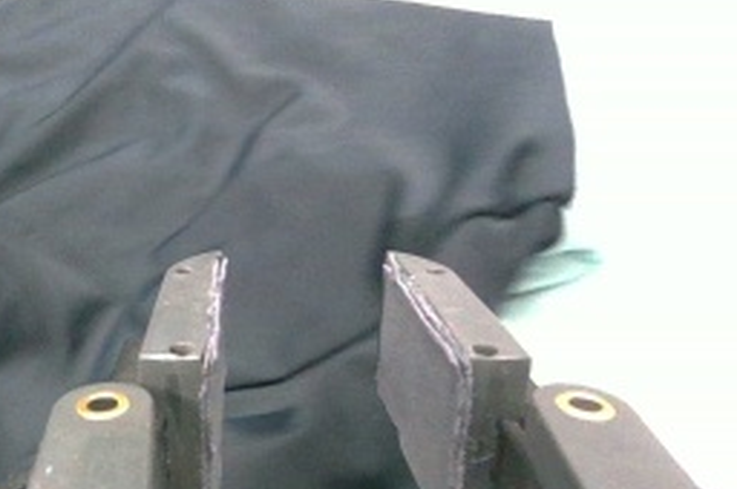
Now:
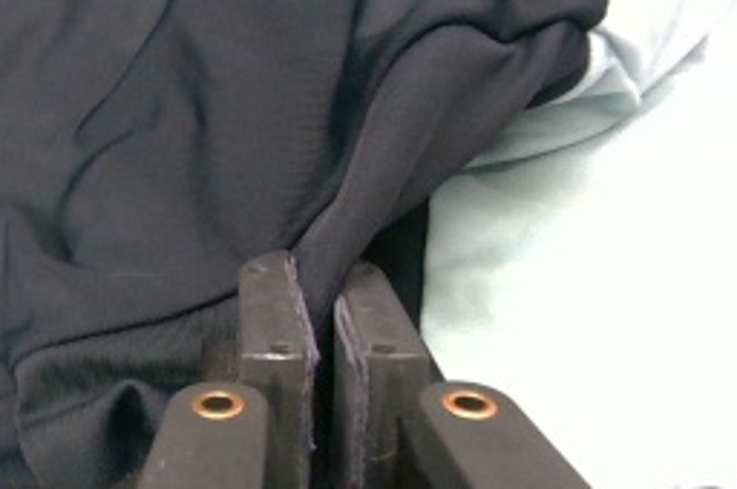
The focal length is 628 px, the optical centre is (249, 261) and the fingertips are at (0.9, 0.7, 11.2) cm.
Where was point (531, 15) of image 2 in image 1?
[523, 197]
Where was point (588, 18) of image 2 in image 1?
[561, 198]
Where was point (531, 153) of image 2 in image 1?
[529, 289]
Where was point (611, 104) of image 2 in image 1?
[583, 255]
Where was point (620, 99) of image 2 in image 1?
[587, 253]
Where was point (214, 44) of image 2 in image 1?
[275, 199]
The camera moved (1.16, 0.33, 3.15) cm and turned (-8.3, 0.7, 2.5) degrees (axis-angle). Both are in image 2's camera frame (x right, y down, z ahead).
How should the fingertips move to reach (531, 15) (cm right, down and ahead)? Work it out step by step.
Match in image 1: (523, 197)
Lens distortion: small
Corrected for the turn = (523, 197) rotated by (8.3, -0.7, -2.5) degrees = (516, 92)
Parallax in y = 92 - 15 = 77 px
Pixels from centre = 92 - 261 = -169 px
Depth = (focal length * move down - pixels from centre * move ahead) / parallax = (628 * 0.33 - (-169) * 3.15) / 77 = (207.24 - (-532.35)) / 77 = 739.59 / 77 = 9.6 cm
Right of the camera = (x - centre x) * depth / focal length = (531 - 249) * 9.6 / 628 = 4.3 cm
Down from the camera = (y - centre y) * depth / focal length = (15 - 261) * 9.6 / 628 = -3.8 cm
Offset = (right, down, depth) - fingertips = (4.3, -3.8, 9.6) - (0.9, 0.7, 11.2) = (3.4, -4.5, -1.6) cm
Between the fingers? no
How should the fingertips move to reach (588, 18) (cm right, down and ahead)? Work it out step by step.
Match in image 1: (561, 198)
Lens distortion: small
Corrected for the turn = (561, 198) rotated by (8.3, -0.7, -2.5) degrees = (555, 91)
Parallax in y = 91 - 18 = 73 px
Pixels from centre = 91 - 261 = -170 px
Depth = (focal length * move down - pixels from centre * move ahead) / parallax = (628 * 0.33 - (-170) * 3.15) / 73 = (207.24 - (-535.5)) / 73 = 742.74 / 73 = 10.2 cm
Right of the camera = (x - centre x) * depth / focal length = (588 - 249) * 10.2 / 628 = 5.5 cm
Down from the camera = (y - centre y) * depth / focal length = (18 - 261) * 10.2 / 628 = -3.9 cm
Offset = (right, down, depth) - fingertips = (5.5, -3.9, 10.2) - (0.9, 0.7, 11.2) = (4.6, -4.6, -1.0) cm
Between the fingers? no
